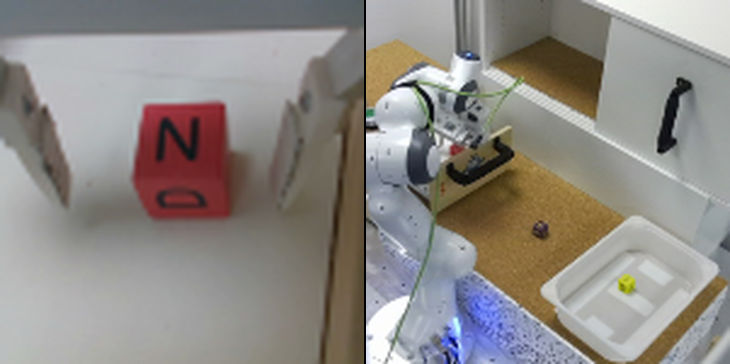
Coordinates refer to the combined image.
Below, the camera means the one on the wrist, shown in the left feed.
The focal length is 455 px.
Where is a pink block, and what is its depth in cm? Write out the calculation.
Pixel: (180, 166)
Opposite edges: (182, 105), (182, 214)
Span in pixels = 214 - 105 = 109 px
Real span: about 4.3 cm
Distance from the camera = focal length * real span / span in pixels = 455 * 4.3 / 109 = 17.9 cm
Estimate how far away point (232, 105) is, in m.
0.222
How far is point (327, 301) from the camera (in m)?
0.174
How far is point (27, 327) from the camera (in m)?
0.182
